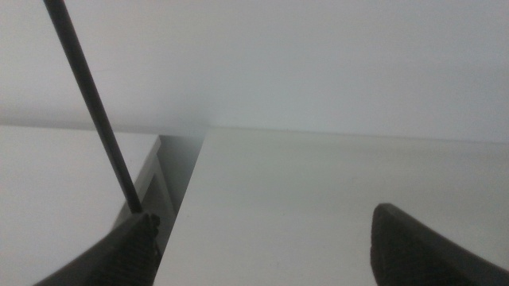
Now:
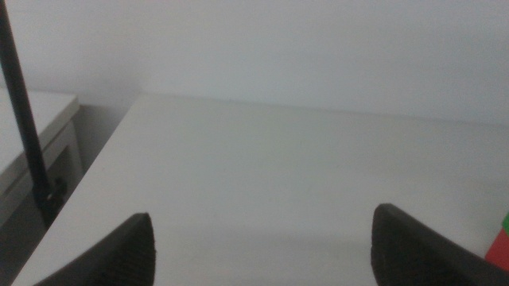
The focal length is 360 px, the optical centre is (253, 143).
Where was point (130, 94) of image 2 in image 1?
[201, 127]
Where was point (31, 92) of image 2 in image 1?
[122, 134]
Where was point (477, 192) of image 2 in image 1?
out of view
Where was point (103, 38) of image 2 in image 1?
[177, 86]
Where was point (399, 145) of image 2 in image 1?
[454, 181]
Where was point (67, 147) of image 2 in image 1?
[155, 175]
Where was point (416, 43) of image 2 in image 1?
[477, 80]
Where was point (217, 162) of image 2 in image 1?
[280, 208]
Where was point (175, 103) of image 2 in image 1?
[241, 136]
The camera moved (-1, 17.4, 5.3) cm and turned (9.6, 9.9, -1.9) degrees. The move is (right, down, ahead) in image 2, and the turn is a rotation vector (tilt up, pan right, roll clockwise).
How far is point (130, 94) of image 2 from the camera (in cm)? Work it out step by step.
In image 1: (201, 127)
Lens distortion: small
With the camera's turn undone = (201, 127) rotated by (-9.6, -9.9, 1.9) degrees = (134, 185)
Shift in y = 185 − 94 = 91 px
Pixels from centre = 185 − 143 = 42 px
Depth = (focal length × move down − pixels from centre × move ahead) ÷ shift = (360 × 17.4 − 42 × 5.3) ÷ 91 = (6264 − 222.6) ÷ 91 = 6041.4 ÷ 91 = 66.4 cm
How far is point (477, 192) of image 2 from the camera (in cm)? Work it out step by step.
In image 1: out of view, so can't triangulate
Depth by eye ≈ 49.1 cm
